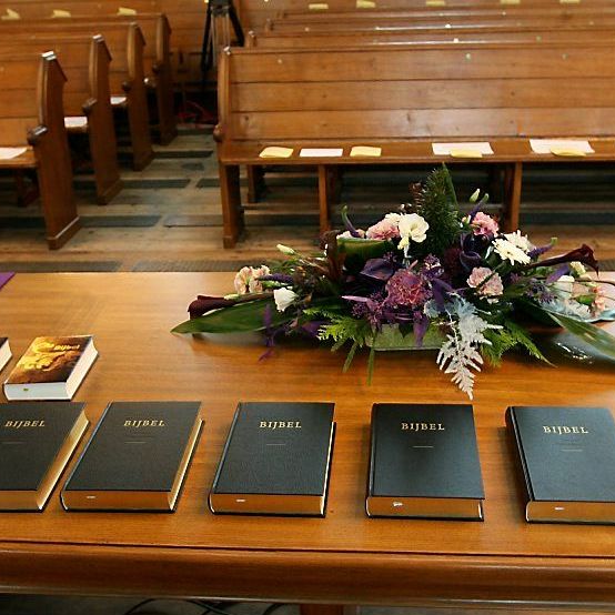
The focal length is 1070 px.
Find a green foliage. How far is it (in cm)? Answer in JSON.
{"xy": [235, 319], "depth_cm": 168.2}
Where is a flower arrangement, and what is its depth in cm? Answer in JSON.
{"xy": [426, 290], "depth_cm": 152.5}
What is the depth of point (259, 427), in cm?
138.9
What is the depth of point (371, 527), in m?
1.253
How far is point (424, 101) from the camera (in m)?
3.732
